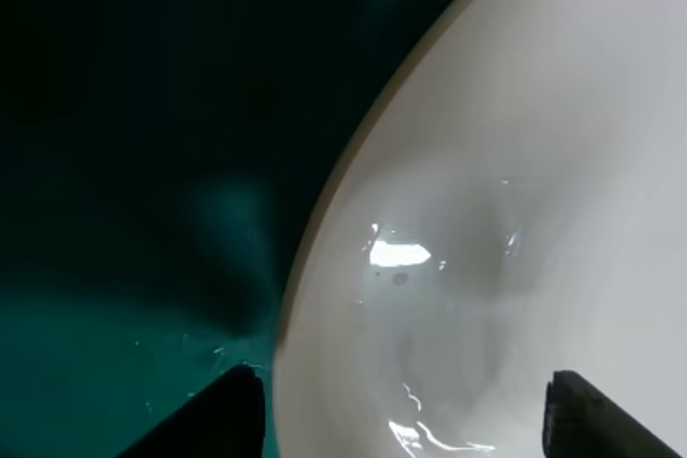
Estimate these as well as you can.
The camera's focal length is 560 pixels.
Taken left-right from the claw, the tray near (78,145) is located five centimetres to the left.
